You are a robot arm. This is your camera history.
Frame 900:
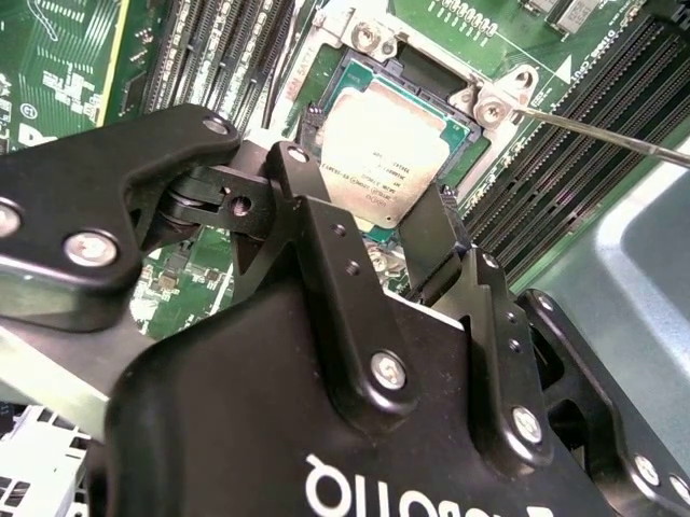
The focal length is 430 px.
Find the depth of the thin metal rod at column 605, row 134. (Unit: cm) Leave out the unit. 10.5
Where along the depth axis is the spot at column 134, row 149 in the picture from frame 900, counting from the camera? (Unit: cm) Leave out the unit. 8.4
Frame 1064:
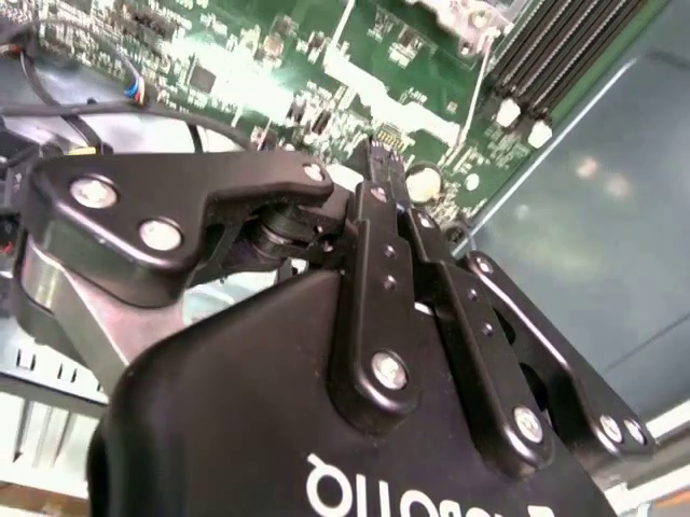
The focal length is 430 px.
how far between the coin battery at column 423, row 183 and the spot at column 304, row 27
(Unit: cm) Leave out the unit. 9.6
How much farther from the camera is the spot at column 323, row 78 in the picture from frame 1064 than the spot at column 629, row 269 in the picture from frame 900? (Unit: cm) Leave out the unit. 5.1
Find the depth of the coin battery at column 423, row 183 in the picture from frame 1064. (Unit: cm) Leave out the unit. 22.9
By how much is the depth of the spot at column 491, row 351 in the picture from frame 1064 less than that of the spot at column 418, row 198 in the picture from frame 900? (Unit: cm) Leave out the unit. 6.7
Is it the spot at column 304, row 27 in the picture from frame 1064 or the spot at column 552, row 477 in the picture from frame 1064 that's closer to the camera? spot at column 552, row 477 in the picture from frame 1064
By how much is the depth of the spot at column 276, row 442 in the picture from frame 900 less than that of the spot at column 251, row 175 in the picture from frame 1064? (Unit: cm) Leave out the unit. 4.4
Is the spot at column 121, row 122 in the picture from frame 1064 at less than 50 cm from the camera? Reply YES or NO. YES
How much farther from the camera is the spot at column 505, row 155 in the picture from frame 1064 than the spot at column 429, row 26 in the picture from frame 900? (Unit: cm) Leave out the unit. 10.0
